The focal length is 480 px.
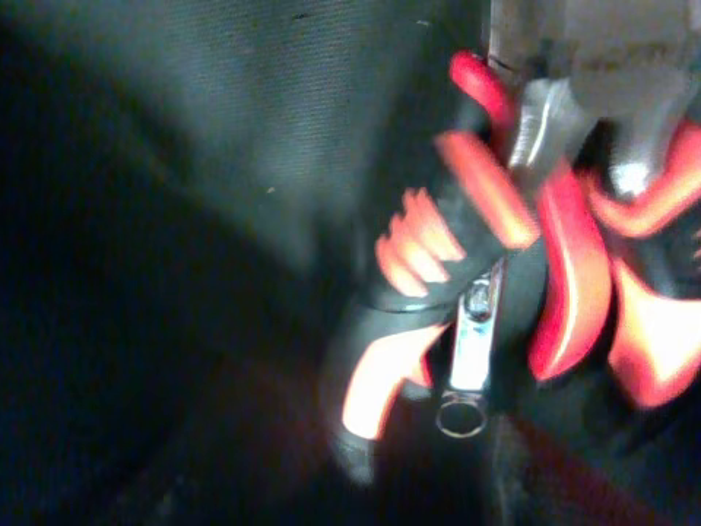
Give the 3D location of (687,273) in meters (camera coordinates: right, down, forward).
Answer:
(0.058, 0.002, 0.082)

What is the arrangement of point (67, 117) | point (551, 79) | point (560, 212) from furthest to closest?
1. point (67, 117)
2. point (560, 212)
3. point (551, 79)

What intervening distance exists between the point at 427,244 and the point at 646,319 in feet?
0.165

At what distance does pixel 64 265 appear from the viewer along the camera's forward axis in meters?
0.135

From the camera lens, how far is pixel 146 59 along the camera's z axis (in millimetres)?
103

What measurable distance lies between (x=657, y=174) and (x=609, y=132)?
0.036 ft

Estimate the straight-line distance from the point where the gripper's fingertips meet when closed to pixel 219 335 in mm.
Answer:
62

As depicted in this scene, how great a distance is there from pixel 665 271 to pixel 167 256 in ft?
0.379

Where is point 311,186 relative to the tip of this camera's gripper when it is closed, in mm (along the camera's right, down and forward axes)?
(-8, -53, 18)

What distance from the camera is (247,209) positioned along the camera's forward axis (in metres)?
0.119

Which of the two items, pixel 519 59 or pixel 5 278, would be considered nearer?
pixel 519 59

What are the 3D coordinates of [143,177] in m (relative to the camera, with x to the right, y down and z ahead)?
(-0.052, -0.021, 0.118)

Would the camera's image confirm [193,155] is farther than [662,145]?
Yes

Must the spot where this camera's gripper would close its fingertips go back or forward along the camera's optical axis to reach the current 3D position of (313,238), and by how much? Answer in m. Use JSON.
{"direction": "forward", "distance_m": 0.025}

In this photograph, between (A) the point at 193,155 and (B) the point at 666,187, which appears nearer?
(B) the point at 666,187

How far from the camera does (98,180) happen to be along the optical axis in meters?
0.120

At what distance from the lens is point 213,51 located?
10.0 centimetres

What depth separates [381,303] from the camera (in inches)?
3.34

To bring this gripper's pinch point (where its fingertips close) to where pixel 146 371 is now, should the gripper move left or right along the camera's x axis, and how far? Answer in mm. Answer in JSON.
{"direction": "left", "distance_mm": 56}

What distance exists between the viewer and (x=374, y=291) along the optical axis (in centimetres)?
8.5

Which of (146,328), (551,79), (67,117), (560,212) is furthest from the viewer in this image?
(146,328)

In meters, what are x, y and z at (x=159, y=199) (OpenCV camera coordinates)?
(-0.049, -0.016, 0.121)

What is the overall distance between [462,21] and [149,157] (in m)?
0.077

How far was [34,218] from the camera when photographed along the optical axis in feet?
0.423

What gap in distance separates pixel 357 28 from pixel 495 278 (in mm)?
59

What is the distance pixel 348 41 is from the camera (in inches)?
3.74

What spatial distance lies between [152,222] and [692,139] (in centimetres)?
11.7
